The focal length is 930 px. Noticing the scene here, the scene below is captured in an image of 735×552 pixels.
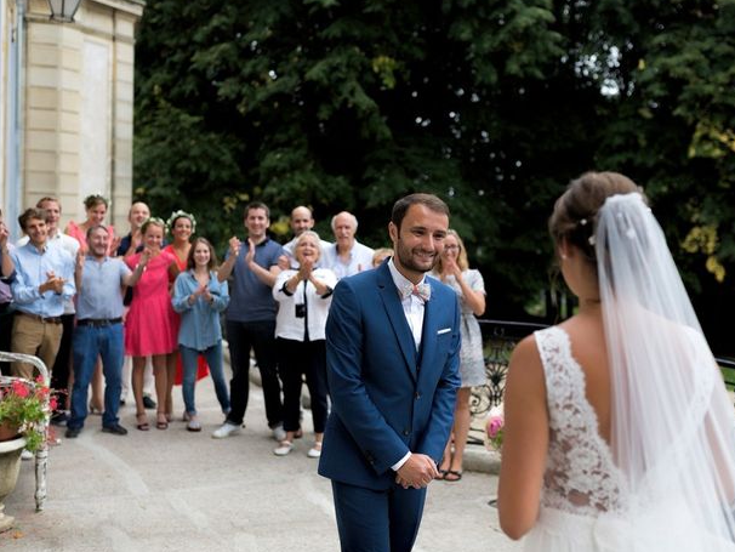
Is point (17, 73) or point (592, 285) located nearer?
point (592, 285)

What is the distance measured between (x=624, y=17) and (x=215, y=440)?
13.0 m

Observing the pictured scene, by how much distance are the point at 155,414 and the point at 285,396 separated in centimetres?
201

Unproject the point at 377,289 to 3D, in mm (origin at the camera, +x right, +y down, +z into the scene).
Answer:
(43, 56, 3877)

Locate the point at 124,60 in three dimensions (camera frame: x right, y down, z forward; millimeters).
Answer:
(-3991, -3543, 15198)

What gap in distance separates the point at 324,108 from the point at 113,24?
4386 mm

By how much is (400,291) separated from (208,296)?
5.38 meters

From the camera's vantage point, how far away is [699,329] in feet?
8.38

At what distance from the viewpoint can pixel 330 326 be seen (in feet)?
12.8

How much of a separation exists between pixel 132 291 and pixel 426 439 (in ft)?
19.7

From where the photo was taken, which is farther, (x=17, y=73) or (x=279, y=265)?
(x=17, y=73)

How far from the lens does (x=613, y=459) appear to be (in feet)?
8.16

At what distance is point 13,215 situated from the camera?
1311 centimetres

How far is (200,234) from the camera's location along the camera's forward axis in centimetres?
1801

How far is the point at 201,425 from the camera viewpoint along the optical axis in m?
9.36

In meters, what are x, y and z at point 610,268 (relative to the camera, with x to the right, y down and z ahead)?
(0.65, -0.02, 2.46)

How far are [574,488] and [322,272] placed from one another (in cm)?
590

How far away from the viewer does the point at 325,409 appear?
8383mm

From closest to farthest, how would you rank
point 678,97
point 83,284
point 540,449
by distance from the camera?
point 540,449 < point 83,284 < point 678,97

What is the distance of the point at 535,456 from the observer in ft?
7.92

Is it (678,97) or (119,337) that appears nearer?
(119,337)

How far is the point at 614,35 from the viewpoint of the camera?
18.5m

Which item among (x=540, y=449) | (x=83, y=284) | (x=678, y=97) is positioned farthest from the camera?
(x=678, y=97)
